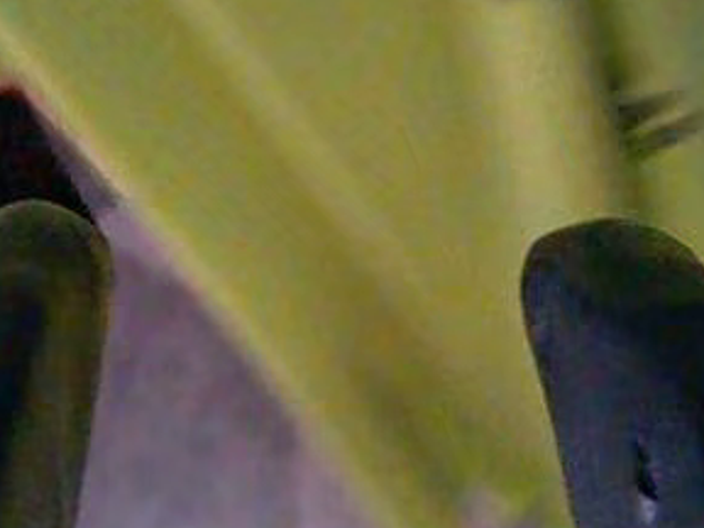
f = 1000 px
- The spot at (1, 250) from the spot at (539, 294), distance in inches?
- Approximately 2.0 inches
- I'm trying to tell which is farther from the camera, the spot at (255, 468) or the spot at (539, 294).
- The spot at (255, 468)
- If you stretched a string from the spot at (590, 277) straight to the spot at (548, 333), how long would it be in inches?
- Approximately 0.4 inches
- Depth to the spot at (590, 277), please. Measure in inches.
- Approximately 3.5 inches
- Distance of the spot at (1, 250) from camera < 1 inch? (yes/no)
- No
- Quick sanity check: the spot at (548, 333) more than 2.8 inches out from the camera? (yes/no)
- Yes
